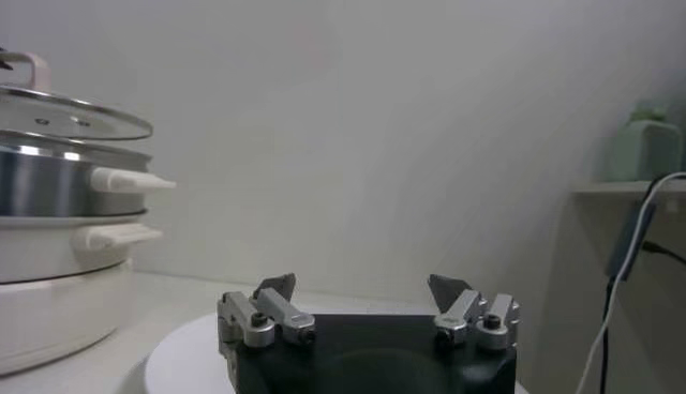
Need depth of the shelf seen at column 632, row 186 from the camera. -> 670 mm
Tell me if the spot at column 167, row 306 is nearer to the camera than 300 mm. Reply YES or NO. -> NO
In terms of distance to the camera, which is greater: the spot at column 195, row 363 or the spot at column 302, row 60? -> the spot at column 302, row 60
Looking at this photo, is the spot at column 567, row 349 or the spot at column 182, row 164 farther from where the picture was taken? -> the spot at column 567, row 349
